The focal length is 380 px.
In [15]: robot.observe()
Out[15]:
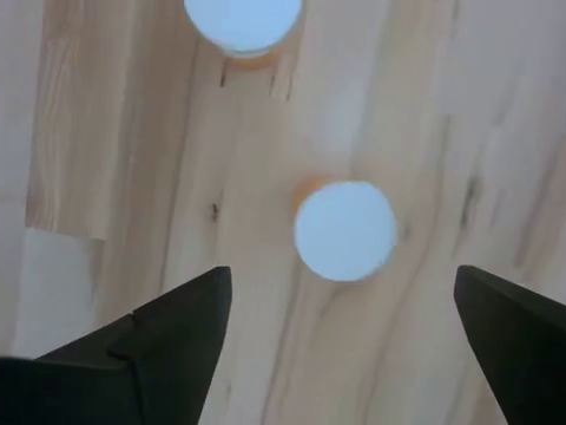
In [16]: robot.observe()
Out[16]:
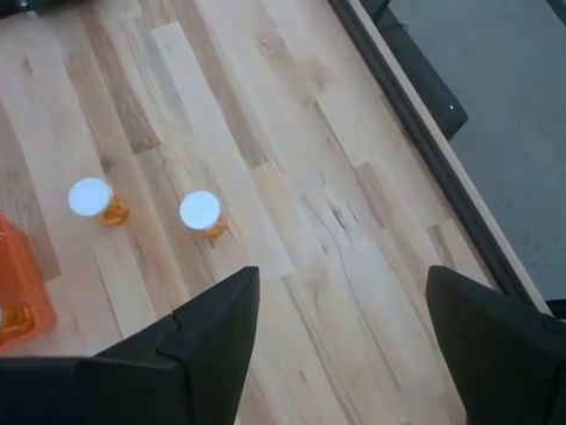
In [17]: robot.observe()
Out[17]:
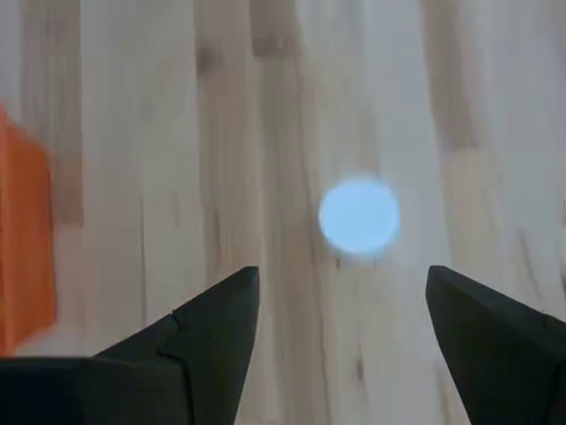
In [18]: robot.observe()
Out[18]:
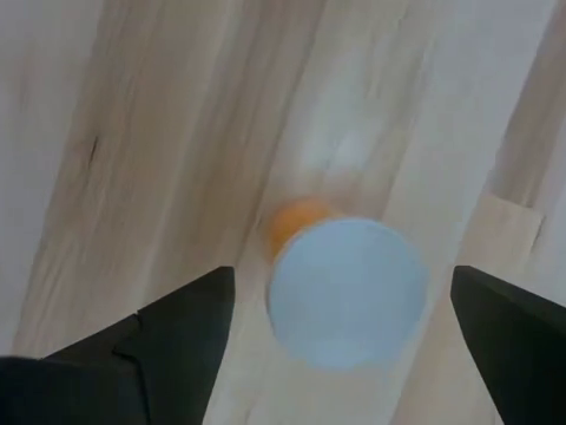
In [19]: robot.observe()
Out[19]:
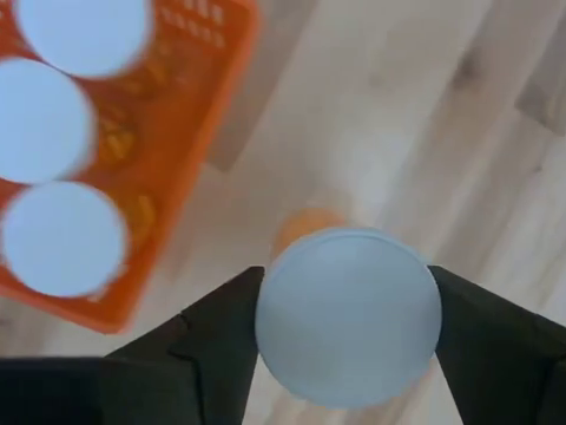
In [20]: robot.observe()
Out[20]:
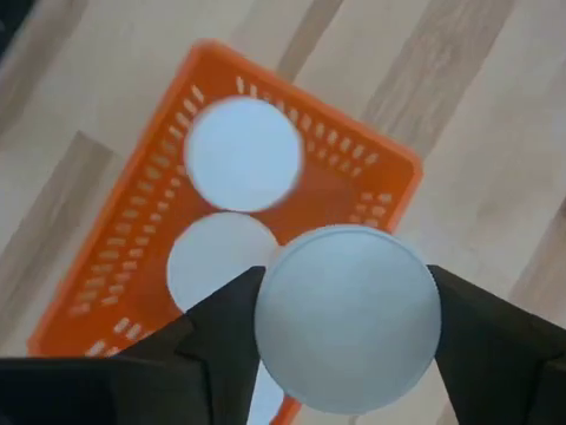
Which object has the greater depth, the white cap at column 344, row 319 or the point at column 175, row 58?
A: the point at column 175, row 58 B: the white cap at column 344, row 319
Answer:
A
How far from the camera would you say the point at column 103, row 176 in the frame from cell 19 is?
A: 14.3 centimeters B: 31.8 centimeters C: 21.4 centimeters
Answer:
C
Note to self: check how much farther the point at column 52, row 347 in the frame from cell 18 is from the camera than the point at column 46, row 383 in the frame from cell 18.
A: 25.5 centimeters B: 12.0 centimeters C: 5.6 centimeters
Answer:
B
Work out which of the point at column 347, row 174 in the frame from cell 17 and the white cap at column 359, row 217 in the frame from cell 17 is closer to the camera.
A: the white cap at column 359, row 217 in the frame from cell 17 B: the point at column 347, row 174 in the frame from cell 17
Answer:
A
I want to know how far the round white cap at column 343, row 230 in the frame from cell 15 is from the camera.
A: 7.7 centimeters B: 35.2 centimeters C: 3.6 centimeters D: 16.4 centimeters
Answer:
D
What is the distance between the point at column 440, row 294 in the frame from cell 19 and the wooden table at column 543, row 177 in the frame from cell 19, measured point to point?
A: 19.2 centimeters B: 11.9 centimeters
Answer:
A
